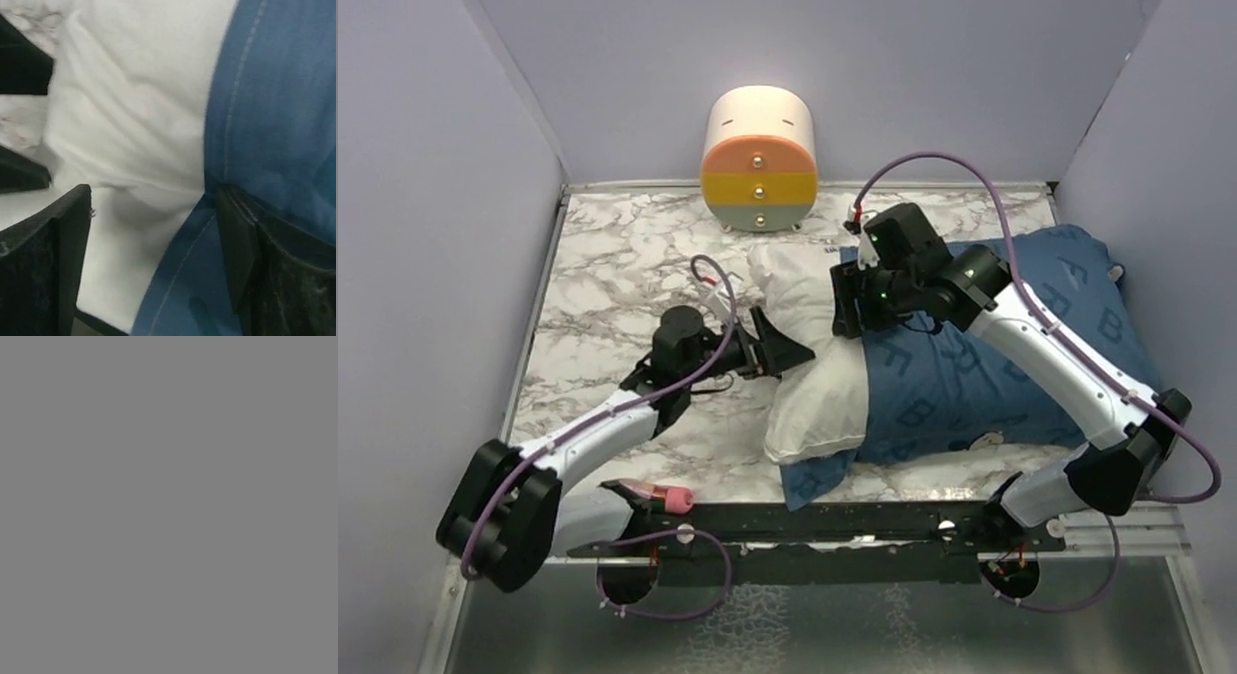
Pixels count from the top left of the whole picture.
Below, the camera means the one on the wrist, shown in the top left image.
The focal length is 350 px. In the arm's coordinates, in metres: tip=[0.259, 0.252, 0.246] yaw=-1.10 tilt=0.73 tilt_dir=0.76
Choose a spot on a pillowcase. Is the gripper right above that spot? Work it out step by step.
Pillowcase: at (328, 84)
Where the gripper would land: (158, 185)
Gap right in the image ≈ 0.063 m
Gap up in the image ≈ 0.045 m
Image right, in the arm's axes = (cos(yaw), sin(yaw)) = (cos(-1.10), sin(-1.10)) = (0.454, -0.891)
Image up, in the arm's axes = (-sin(yaw), cos(yaw)) = (0.891, 0.454)
Move = gap right × image right + gap up × image up = 0.063 × (0.454, -0.891) + 0.045 × (0.891, 0.454) = (0.069, -0.036) m
Goal = tip + move = (0.259, 0.252) + (0.069, -0.036) = (0.328, 0.216) m
Distance to move = √(0.069² + (-0.036)²) = 0.078 m
Lined up (within 0.02 m)? 0.078 ≥ 0.02, so no
